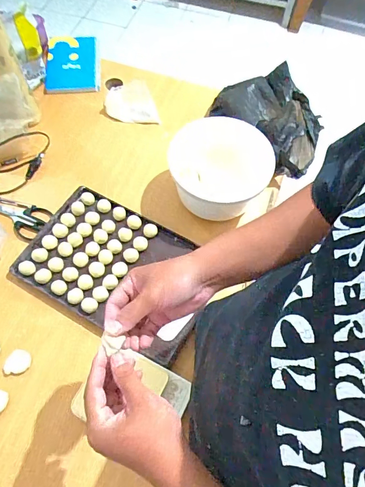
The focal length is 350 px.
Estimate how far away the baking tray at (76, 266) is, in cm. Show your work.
Edges: (39, 231), (194, 324)
Real size ≈ 36.7 cm
Apparent size = √((194 − 39)² + (324 − 231)²) = 181 px
Distance = focal length × real size ÷ apparent size = 350 × 36.7 ÷ 181 = 71.0 cm
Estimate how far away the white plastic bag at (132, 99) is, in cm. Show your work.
Edges: (104, 105), (155, 105)
Real size ≈ 12.9 cm
Apparent size = 155 − 104 = 51 px
Distance = focal length × real size ÷ apparent size = 350 × 12.9 ÷ 51 = 88.5 cm
